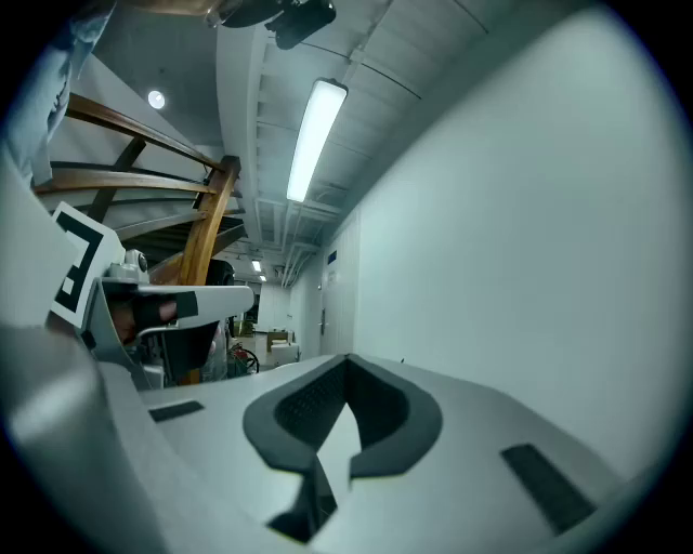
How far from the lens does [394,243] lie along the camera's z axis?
91.5 centimetres

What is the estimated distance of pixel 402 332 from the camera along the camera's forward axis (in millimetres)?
771

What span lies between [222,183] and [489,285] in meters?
1.678

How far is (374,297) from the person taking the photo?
1.039 metres

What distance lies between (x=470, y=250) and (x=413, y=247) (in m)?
0.302

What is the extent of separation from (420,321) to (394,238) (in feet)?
1.601

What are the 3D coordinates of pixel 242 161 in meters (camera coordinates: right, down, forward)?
(-0.904, -0.970, 1.089)

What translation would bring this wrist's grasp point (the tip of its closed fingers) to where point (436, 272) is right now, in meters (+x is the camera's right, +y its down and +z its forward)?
(0.380, -0.066, 0.532)

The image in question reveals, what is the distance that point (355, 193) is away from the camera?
5.030 ft

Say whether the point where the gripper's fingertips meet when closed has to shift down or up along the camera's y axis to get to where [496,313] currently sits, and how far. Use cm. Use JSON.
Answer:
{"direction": "down", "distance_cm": 6.6}

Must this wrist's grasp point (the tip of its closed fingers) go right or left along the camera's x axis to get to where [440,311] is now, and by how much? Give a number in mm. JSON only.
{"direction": "right", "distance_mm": 377}

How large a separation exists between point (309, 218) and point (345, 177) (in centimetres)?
72.9

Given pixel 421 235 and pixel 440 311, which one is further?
pixel 421 235

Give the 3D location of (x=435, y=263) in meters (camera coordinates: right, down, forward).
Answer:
(0.375, -0.050, 0.650)

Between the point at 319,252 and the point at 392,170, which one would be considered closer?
the point at 392,170

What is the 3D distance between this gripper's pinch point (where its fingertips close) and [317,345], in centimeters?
211.1

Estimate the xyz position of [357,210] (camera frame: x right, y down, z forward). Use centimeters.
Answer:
(8.9, -58.6, 142.0)

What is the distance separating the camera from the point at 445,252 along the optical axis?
610mm

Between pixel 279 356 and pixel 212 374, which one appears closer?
pixel 212 374

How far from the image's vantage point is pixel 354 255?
1.369 meters

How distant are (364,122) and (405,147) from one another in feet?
1.430

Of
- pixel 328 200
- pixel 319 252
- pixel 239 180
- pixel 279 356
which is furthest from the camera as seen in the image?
pixel 279 356

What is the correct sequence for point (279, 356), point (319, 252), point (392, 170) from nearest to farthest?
point (392, 170) → point (319, 252) → point (279, 356)

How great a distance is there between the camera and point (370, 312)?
1.043 m

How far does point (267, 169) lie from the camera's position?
1423mm

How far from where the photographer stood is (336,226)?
1.928 metres

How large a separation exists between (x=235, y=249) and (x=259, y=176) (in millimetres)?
2139
